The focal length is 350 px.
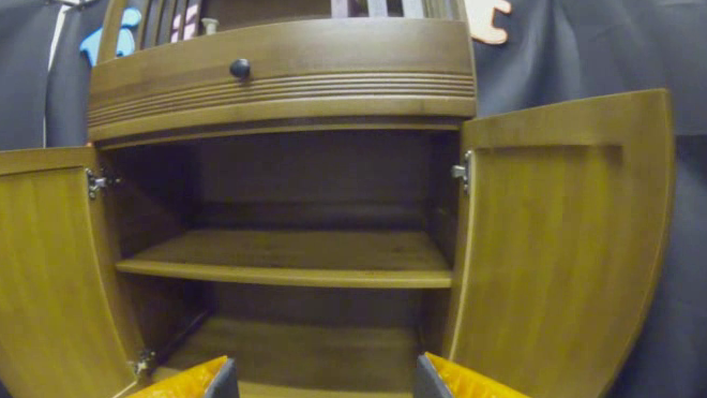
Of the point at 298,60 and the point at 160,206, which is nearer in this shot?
the point at 298,60

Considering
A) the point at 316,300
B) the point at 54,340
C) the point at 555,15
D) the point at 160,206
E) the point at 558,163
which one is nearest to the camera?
the point at 558,163

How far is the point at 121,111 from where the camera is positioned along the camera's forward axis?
377 mm

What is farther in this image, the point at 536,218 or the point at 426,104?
the point at 426,104

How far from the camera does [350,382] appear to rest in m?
0.51

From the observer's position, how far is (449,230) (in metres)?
0.45

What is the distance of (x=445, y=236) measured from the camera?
47.6 cm

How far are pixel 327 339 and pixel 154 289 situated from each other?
370 millimetres

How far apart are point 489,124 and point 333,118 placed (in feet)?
0.53

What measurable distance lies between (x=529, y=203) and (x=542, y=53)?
101.5 centimetres

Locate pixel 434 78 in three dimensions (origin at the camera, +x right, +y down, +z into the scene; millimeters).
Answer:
(91, -152, 354)

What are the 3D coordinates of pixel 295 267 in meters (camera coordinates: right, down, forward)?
(-0.074, 0.099, 0.424)

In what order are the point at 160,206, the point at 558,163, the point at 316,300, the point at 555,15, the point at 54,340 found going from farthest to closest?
the point at 555,15
the point at 316,300
the point at 160,206
the point at 54,340
the point at 558,163

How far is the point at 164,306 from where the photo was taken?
0.56 metres

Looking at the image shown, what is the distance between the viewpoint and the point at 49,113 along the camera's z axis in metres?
0.68

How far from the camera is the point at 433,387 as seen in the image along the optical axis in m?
0.11

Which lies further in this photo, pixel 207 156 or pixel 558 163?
pixel 207 156

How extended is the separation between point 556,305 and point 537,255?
0.05 m

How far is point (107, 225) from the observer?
16.78 inches

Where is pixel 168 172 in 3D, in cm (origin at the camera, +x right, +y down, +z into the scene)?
(-35.9, -6.7, 60.0)

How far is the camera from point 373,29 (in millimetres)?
357

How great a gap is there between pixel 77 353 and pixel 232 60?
51.5 cm

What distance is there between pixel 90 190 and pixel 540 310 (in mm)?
559
